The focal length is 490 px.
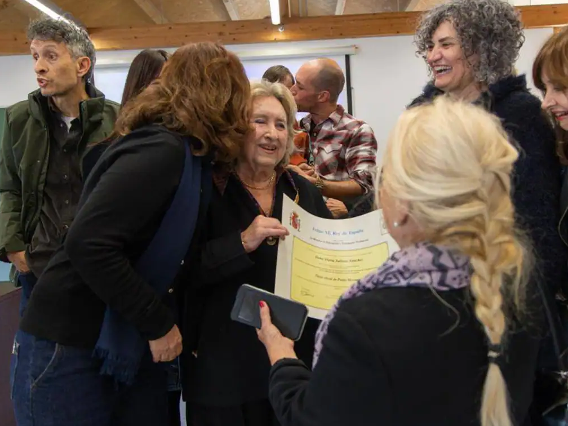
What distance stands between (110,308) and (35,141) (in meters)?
1.00

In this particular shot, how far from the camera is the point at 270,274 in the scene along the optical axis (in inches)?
54.2

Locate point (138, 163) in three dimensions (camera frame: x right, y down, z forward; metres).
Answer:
(-0.32, -0.11, 1.08)

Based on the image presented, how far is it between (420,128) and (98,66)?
6.13 meters

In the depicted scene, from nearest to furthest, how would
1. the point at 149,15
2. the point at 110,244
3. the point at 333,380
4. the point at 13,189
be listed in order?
the point at 333,380 < the point at 110,244 < the point at 13,189 < the point at 149,15

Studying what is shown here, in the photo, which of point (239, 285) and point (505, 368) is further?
point (239, 285)

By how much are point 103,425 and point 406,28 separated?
6035 mm

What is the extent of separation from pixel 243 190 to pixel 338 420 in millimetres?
785

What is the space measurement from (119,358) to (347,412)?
0.66 m

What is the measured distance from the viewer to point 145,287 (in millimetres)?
1128

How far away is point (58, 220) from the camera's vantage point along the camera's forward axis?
1855 mm

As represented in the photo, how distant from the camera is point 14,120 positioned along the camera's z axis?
1970 mm

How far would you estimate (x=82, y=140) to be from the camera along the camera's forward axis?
189 cm

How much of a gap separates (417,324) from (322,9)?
7910mm

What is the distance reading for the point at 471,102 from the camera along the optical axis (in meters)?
1.37

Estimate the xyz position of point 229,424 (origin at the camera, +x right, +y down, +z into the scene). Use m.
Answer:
(-0.15, 0.57, 1.33)

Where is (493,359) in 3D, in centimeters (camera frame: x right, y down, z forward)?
(33, 23, 76)

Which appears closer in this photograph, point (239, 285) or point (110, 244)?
point (110, 244)

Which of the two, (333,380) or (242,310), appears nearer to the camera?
(333,380)

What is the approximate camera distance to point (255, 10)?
291 inches

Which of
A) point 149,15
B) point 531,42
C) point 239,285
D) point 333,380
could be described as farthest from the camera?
point 149,15

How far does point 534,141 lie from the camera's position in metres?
1.18

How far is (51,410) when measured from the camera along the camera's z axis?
1.19 m
